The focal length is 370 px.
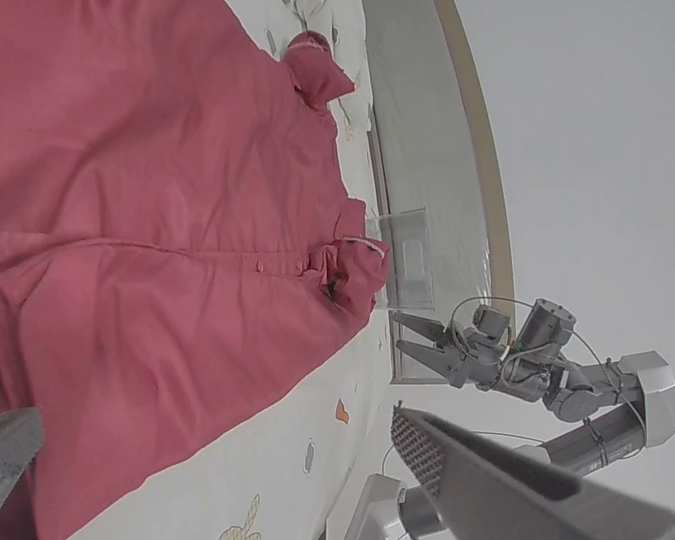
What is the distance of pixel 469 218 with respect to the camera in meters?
1.230

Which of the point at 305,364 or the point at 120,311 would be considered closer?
the point at 120,311

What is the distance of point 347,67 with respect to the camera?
0.693m

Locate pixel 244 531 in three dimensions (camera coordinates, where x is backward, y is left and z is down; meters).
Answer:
(-0.281, 0.064, 0.225)

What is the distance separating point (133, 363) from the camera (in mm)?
161

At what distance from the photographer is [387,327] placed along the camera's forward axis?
1.198 m

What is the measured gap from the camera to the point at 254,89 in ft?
1.044

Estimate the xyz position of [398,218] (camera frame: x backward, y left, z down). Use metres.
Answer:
(-0.866, -0.139, -0.114)

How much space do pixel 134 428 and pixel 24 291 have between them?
84 mm

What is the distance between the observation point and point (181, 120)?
212 millimetres

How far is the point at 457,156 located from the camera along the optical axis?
122.5 cm

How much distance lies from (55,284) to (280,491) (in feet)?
1.093

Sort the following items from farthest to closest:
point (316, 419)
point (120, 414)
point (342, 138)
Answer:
point (342, 138), point (316, 419), point (120, 414)

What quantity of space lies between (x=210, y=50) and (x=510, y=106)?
4.364ft

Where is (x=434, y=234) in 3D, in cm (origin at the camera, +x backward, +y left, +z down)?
(-125.1, -31.7, -11.0)

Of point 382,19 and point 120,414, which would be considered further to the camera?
point 382,19

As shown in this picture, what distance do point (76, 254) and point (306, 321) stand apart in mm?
300

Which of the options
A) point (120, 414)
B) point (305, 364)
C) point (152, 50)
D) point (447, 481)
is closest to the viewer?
point (447, 481)

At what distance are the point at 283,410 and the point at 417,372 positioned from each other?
97.0 centimetres

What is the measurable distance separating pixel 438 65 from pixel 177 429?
1362mm

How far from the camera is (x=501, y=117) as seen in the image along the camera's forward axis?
1.293 meters

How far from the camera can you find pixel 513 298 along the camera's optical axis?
1305 mm

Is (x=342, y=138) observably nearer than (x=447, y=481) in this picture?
No
